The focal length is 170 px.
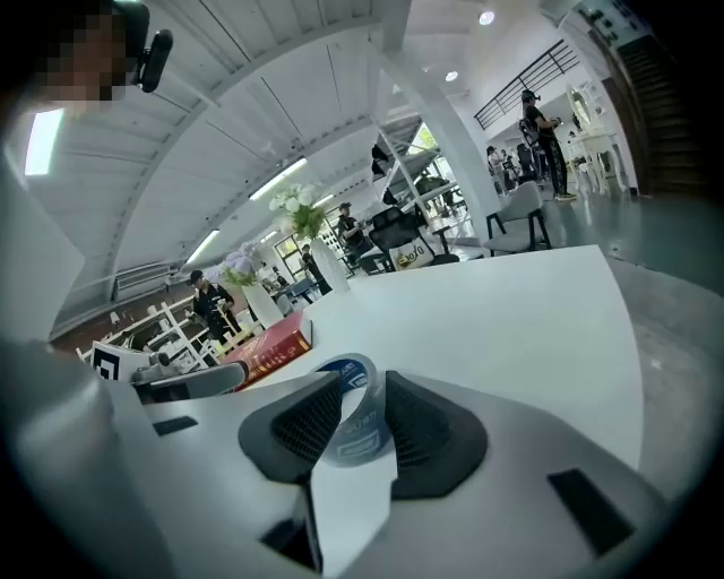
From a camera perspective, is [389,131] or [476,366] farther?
[389,131]

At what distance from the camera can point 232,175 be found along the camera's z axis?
205.1cm

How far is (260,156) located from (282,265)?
2589 millimetres

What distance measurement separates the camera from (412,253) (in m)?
1.510

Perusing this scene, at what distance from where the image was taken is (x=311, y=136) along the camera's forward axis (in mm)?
2242

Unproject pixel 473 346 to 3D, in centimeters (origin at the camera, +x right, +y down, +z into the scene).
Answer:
(11.3, 5.9, 15.1)

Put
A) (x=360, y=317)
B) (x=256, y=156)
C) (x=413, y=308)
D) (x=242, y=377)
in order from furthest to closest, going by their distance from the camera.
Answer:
1. (x=256, y=156)
2. (x=360, y=317)
3. (x=413, y=308)
4. (x=242, y=377)

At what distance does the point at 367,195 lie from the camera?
4346 millimetres

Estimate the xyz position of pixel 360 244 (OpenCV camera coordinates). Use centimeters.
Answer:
(-3.5, -77.0, 297.5)

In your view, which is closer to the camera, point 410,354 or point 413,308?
point 410,354

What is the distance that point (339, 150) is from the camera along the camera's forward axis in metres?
3.044

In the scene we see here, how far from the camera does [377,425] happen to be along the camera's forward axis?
10.2cm

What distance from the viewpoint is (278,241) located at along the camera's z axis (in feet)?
13.510

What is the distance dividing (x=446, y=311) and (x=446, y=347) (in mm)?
72

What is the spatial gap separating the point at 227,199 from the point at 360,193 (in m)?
3.233

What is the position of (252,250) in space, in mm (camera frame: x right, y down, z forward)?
(-315, -109, 437)

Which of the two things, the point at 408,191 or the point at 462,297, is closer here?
the point at 462,297

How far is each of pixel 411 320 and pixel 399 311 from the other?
1.79 inches

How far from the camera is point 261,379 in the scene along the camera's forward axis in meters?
0.288

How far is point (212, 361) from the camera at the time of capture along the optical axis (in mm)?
2863

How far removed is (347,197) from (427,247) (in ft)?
12.335

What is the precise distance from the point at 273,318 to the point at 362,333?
13.72 inches

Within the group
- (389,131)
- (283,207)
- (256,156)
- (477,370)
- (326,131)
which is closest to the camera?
(477,370)
